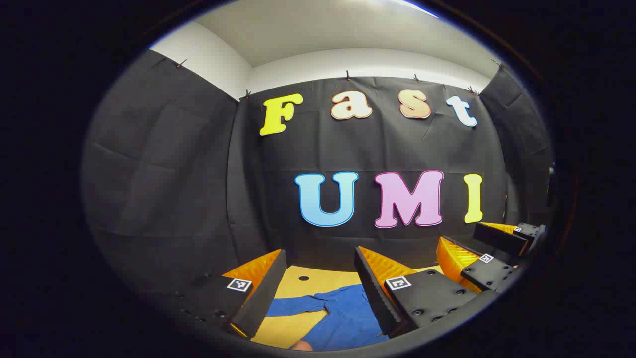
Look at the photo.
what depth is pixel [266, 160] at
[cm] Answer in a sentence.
The camera is separated from pixel [266, 160] by 95.1 cm.
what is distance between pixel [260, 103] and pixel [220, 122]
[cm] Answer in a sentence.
distance from pixel [260, 103] to pixel [220, 122] is roughly 35.3 cm
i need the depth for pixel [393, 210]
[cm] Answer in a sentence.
Measured from the camera, pixel [393, 210] is 74.6 cm away.
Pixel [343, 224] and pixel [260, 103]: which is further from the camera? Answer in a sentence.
In terms of distance to the camera, between pixel [343, 224] and pixel [260, 103] the larger belongs to pixel [260, 103].
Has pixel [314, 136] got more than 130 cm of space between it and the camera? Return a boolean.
false
